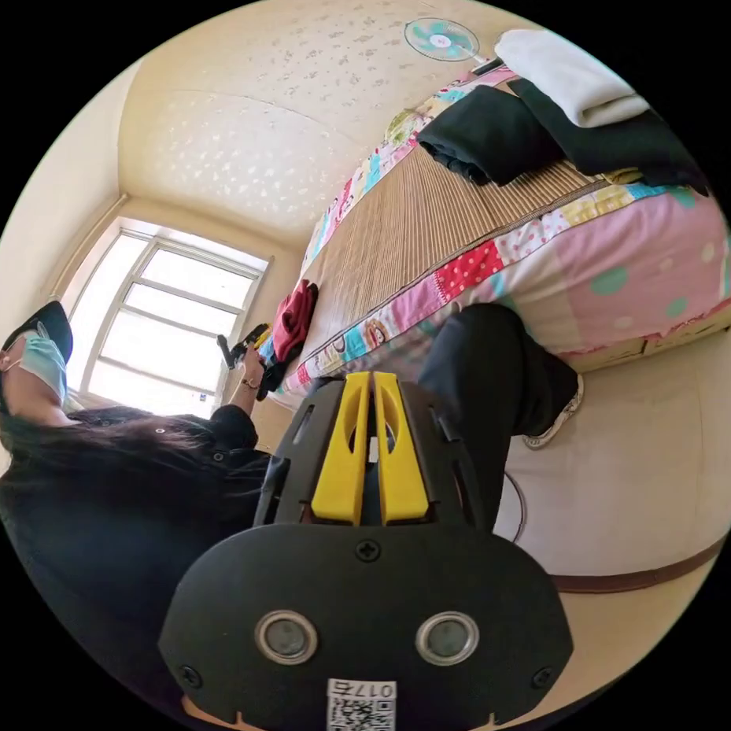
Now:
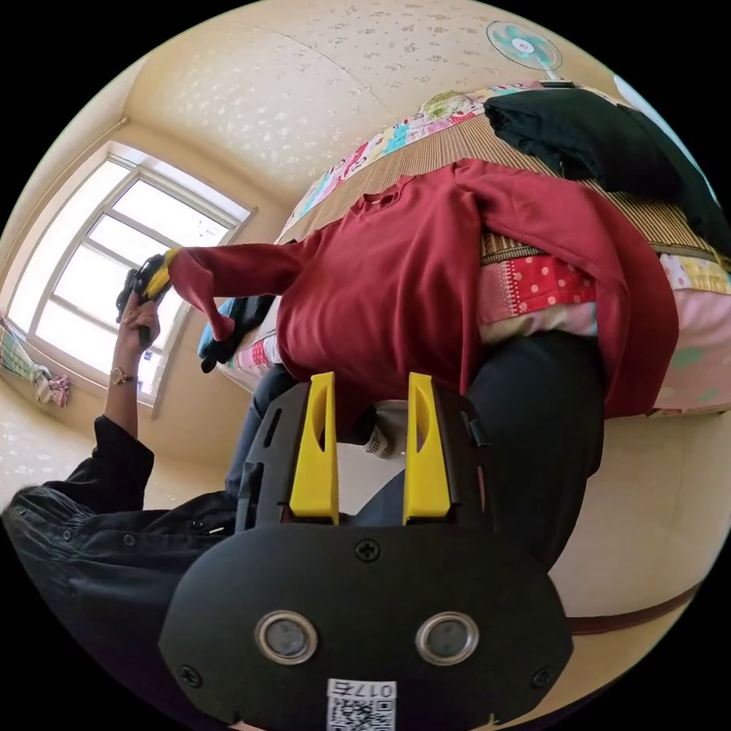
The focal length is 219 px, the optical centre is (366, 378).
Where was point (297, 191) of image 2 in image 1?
[304, 235]
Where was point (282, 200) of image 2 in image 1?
[294, 245]
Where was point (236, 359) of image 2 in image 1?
[285, 384]
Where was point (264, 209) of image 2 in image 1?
[280, 257]
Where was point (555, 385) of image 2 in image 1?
[464, 335]
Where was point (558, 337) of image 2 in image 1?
[474, 308]
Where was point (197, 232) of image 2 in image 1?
[219, 285]
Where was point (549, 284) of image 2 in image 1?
[460, 277]
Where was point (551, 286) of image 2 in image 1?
[461, 277]
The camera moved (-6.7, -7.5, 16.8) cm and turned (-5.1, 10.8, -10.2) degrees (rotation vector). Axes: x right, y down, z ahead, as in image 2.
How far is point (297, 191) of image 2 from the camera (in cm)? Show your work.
In image 1: (304, 235)
Lens distortion: too large to triangulate
Depth by eye ≈ 164.5 cm
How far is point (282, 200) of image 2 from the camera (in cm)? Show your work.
In image 1: (294, 245)
Lens distortion: too large to triangulate
Depth by eye ≈ 175.9 cm
